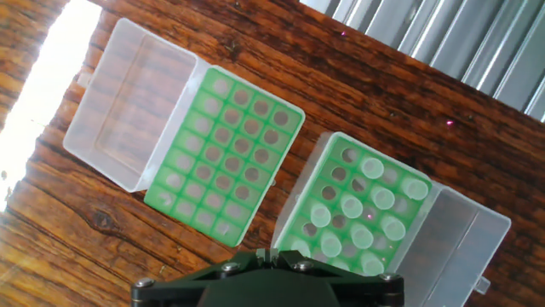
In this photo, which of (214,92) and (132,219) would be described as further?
(132,219)

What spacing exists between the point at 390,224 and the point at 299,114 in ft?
0.35

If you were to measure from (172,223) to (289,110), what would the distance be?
23.3cm

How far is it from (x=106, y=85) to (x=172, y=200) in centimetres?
12.9

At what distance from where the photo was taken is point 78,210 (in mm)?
454

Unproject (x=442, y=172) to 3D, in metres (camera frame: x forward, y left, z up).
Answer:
(0.433, -0.188, -0.025)

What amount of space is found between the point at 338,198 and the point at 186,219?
12.3cm

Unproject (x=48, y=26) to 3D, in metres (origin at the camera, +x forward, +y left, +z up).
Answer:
(0.435, 0.255, 0.139)

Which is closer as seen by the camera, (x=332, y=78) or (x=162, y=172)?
(x=162, y=172)

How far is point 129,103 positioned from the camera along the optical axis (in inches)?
15.09

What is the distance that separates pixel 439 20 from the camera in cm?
42.1

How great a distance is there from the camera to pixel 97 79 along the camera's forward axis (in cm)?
34.1

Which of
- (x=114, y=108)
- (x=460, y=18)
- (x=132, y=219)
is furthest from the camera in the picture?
(x=132, y=219)

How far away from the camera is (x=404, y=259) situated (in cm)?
42.7

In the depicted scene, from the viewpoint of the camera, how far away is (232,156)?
11.94 inches

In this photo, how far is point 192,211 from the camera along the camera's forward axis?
1.011 feet

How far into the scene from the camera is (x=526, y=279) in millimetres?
441

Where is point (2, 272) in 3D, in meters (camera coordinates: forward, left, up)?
(0.465, 0.330, -0.148)

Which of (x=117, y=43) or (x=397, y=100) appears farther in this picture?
(x=397, y=100)

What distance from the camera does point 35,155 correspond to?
1.476ft

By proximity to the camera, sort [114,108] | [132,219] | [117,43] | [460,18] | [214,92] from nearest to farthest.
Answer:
[214,92] < [117,43] < [114,108] < [460,18] < [132,219]

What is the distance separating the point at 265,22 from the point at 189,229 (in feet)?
0.83

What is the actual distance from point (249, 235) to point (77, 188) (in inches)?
8.21
